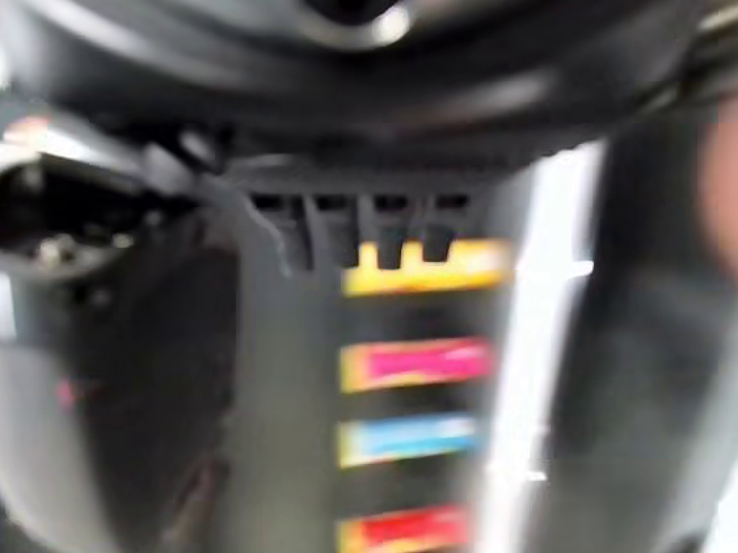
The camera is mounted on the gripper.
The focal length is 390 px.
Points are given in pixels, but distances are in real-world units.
Going straight from the point at <160, 467> to the point at <400, 163> covers 4.7 inches.
The distance separating the point at <139, 523> and the point at <60, 253> is roughly 3.7 inches.
From where the picture was taken, the point at <400, 163> is about 2.5 inches away.
The estimated depth of the point at <60, 253> from the camera is 3.2 inches.
From the viewpoint of this photo, the point at <8, 442> is 3.8 inches away.
The distance between the lens and the point at <106, 482> is 4.3 inches.
